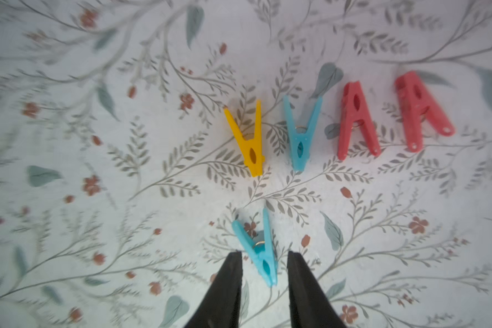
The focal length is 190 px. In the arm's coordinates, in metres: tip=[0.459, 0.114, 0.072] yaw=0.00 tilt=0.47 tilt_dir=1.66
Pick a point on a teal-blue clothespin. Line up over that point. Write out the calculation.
Teal-blue clothespin: pixel (259, 248)
Spot straight below the gripper: (268, 223)
Gap right in the image ≈ -0.007 m
Gap up in the image ≈ -0.019 m
Image right, in the arm's axes = (cos(yaw), sin(yaw)) = (cos(0.00), sin(0.00)) = (1.000, 0.000)
Image up, in the arm's axes = (-sin(yaw), cos(yaw)) = (0.000, 1.000)
Move = gap right × image right + gap up × image up = -0.007 × (1.000, 0.000) + (-0.019) × (0.000, 1.000) = (-0.007, -0.019) m
Goal = tip + move = (0.459, 0.114) + (-0.007, -0.019) = (0.452, 0.095) m
Length of the move = √((-0.007)² + (-0.019)²) = 0.02025 m
Lined up to begin with (within 0.02 m)? 0.02025 ≥ 0.02, so no
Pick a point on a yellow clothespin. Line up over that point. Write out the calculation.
Yellow clothespin: pixel (250, 139)
Spot straight below the gripper: (268, 223)
Gap right in the image ≈ -0.016 m
Gap up in the image ≈ 0.066 m
Image right, in the arm's axes = (cos(yaw), sin(yaw)) = (cos(0.00), sin(0.00)) = (1.000, 0.000)
Image up, in the arm's axes = (-sin(yaw), cos(yaw)) = (0.000, 1.000)
Move = gap right × image right + gap up × image up = -0.016 × (1.000, 0.000) + 0.066 × (0.000, 1.000) = (-0.016, 0.066) m
Goal = tip + move = (0.459, 0.114) + (-0.016, 0.066) = (0.443, 0.180) m
Length of the move = √((-0.016)² + 0.066²) = 0.068 m
Lined up to begin with (within 0.02 m)? 0.068 ≥ 0.02, so no
